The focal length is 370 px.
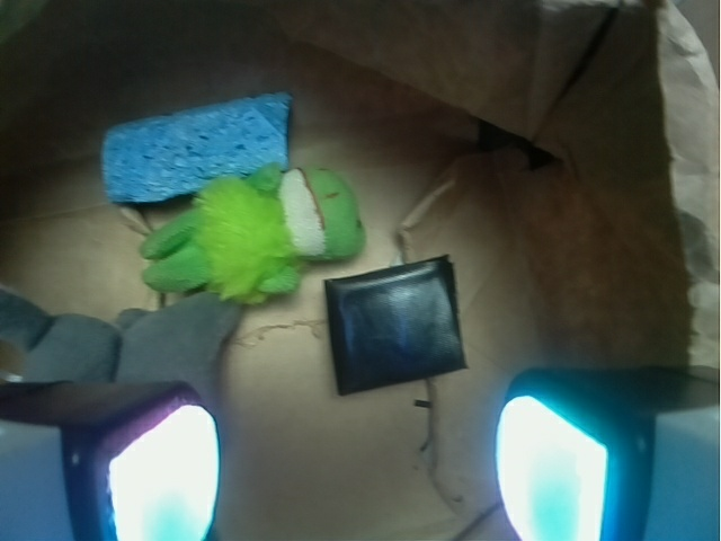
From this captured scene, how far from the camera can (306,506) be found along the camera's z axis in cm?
14.2

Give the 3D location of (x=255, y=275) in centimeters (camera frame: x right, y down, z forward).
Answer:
(-2.9, 0.0, 12.5)

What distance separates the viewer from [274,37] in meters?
0.12

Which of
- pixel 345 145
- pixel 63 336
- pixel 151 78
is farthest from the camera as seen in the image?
pixel 345 145

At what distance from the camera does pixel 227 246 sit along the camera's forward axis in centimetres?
12.1

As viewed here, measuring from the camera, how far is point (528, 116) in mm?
99

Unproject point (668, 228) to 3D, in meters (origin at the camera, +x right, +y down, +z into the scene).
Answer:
(0.063, -0.009, 0.067)

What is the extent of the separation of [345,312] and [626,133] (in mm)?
93

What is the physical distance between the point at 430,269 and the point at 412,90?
0.08 metres

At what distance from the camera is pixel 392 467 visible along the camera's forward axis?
0.486 feet

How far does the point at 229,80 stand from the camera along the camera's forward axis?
0.435 ft

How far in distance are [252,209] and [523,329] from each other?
124mm

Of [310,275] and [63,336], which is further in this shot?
[310,275]

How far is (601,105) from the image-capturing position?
7.6cm

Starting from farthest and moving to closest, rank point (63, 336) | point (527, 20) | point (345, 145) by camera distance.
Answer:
point (345, 145) → point (63, 336) → point (527, 20)

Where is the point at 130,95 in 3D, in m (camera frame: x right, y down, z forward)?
(-0.075, -0.063, 0.125)

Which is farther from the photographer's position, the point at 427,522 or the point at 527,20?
the point at 427,522

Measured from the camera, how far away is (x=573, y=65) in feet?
0.24

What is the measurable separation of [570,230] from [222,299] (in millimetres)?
139

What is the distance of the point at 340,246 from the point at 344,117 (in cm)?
6.0

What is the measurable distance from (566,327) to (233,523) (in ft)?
0.52

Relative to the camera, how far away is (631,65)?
61mm
